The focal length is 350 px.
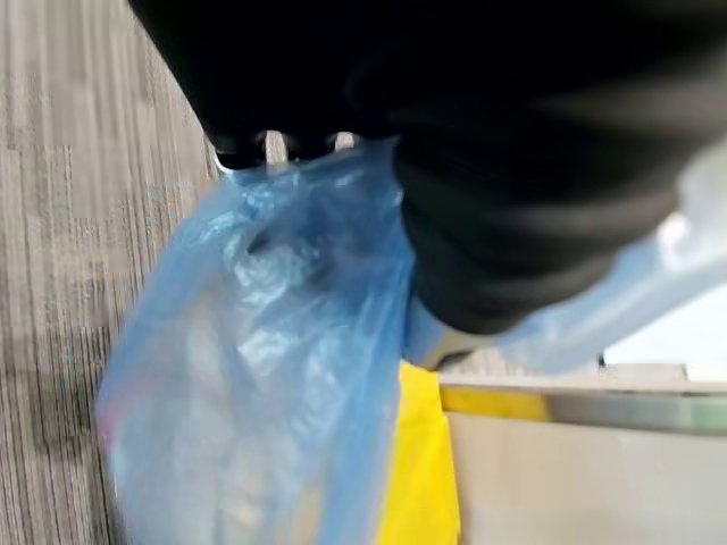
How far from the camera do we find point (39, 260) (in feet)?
1.467

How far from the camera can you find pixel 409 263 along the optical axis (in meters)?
0.103

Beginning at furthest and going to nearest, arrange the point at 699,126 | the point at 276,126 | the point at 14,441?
the point at 14,441
the point at 276,126
the point at 699,126

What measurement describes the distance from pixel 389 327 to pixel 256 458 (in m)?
0.130

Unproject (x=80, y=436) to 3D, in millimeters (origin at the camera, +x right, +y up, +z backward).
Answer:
(-374, -185, -456)

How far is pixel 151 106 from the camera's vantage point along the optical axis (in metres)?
0.559

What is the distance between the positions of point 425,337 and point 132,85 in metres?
0.672

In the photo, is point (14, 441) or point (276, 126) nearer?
point (276, 126)

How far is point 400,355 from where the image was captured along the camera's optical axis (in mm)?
113

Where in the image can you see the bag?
(261, 376)

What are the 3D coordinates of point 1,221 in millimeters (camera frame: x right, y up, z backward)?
(-449, 86, -427)

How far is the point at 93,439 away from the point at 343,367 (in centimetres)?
51.6

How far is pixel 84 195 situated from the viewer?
0.487 metres

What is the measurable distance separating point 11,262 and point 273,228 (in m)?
0.503

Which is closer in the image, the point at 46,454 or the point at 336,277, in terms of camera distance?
the point at 336,277

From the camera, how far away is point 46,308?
44.6 cm

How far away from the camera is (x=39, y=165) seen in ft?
1.503

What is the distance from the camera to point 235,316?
5.36 inches
